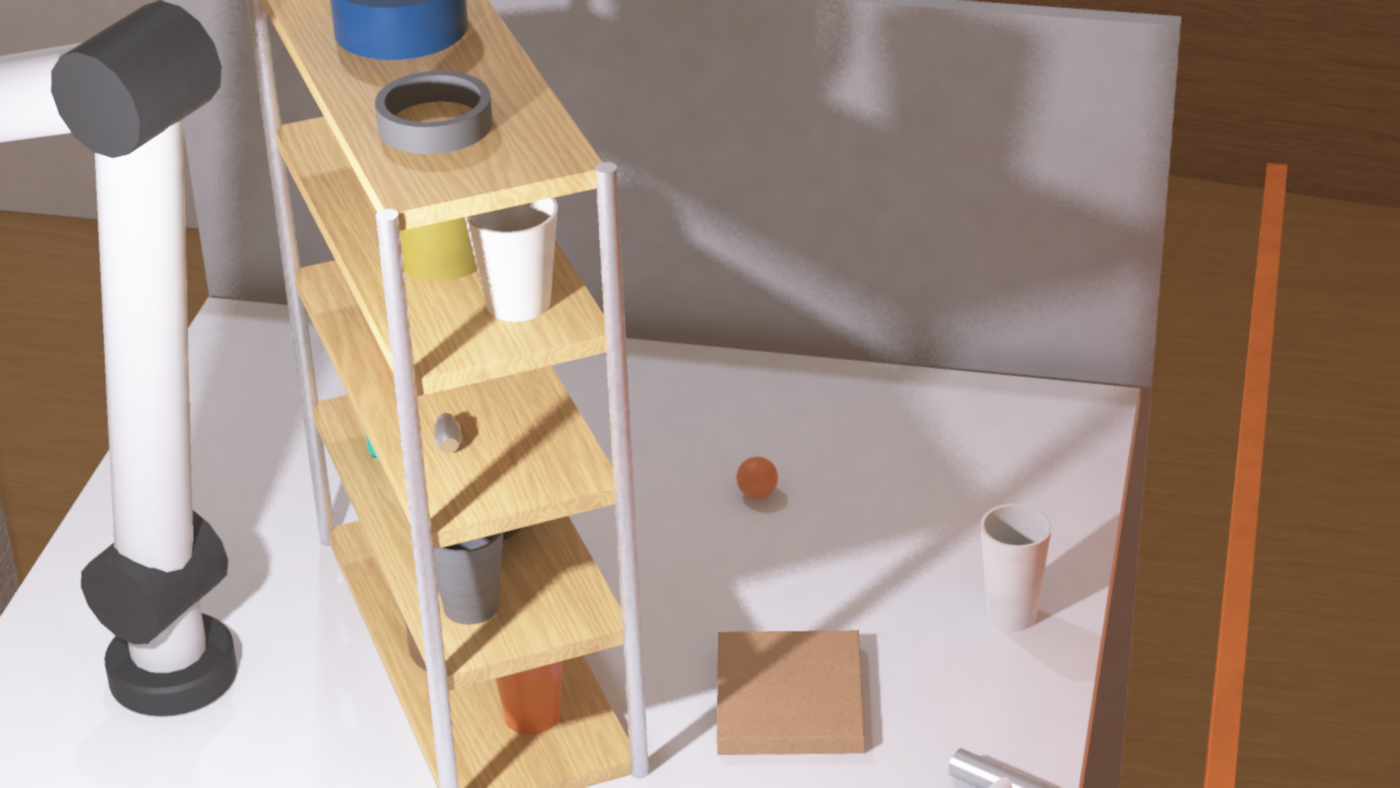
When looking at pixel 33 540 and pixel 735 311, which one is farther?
pixel 33 540

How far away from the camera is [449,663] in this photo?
237.6 cm

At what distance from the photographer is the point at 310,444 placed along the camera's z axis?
2718mm

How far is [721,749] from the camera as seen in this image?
99.11 inches

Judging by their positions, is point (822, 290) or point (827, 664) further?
point (822, 290)

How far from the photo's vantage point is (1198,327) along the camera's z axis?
183.97 inches

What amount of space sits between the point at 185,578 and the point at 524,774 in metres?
0.36

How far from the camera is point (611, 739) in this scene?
2.52 metres

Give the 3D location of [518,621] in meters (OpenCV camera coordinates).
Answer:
(-0.158, 0.198, 2.420)

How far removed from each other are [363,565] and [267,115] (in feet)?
1.58

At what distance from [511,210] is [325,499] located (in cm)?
60.2

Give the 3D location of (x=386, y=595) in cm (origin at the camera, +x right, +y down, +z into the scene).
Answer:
(-30.4, 19.5, 269.7)

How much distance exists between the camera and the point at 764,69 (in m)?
2.88

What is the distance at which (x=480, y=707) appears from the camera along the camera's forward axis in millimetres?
2560

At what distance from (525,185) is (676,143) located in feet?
2.76

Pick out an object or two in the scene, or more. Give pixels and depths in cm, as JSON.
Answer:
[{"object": "box", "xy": [789, 693], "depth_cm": 255.6}, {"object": "ball", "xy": [757, 477], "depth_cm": 280.6}]

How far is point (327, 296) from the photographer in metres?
2.57

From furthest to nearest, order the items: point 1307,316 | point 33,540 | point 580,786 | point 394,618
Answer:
point 1307,316 > point 33,540 > point 394,618 > point 580,786
